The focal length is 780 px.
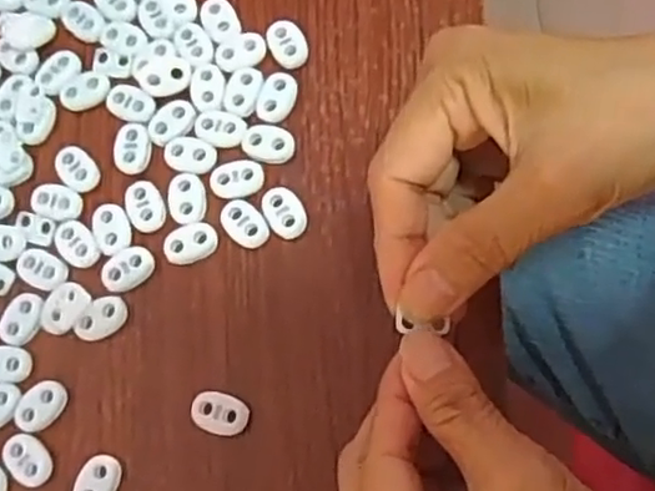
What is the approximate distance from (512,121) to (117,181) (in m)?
0.18

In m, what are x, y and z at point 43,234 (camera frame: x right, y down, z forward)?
(-0.120, -0.003, 0.342)

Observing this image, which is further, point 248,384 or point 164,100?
point 164,100

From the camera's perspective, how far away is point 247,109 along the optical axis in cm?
34.0

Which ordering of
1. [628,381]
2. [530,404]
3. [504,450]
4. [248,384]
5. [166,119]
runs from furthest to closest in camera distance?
1. [530,404]
2. [628,381]
3. [166,119]
4. [248,384]
5. [504,450]

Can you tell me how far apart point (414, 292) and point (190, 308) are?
116 mm

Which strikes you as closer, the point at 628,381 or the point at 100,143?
the point at 100,143

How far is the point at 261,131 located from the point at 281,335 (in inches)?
3.47

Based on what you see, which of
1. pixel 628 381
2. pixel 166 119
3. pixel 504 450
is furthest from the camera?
pixel 628 381

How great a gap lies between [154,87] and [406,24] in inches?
4.48

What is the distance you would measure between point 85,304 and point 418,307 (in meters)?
0.15

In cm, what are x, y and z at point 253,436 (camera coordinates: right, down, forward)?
(-2.8, 7.6, 30.3)

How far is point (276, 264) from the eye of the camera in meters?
0.32

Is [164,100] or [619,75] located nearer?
[619,75]

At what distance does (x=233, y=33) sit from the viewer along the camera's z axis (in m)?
0.35

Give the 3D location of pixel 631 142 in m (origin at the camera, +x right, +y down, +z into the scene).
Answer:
(0.087, -0.029, 0.218)

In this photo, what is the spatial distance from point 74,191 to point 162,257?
5.1cm

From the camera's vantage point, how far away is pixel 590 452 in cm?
47.2

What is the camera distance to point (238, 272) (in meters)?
0.32

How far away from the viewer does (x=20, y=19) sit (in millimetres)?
372

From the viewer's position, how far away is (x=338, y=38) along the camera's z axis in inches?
13.72

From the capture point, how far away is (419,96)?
0.24 m

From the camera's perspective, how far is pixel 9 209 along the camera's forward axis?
349 millimetres
